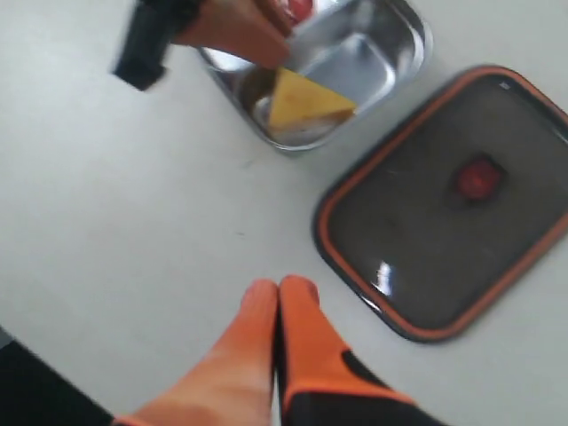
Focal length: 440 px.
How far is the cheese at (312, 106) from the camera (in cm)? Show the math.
Real span ≈ 6.6 cm
Endpoints: (272, 98), (351, 114)
Apparent span = √((351 − 272)² + (114 − 98)²) = 81 px
Depth = focal length × real span / apparent span = 440 × 6.6 / 81 = 35.9 cm
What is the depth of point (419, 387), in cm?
34.2
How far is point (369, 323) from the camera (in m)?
0.352
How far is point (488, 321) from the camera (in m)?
0.348
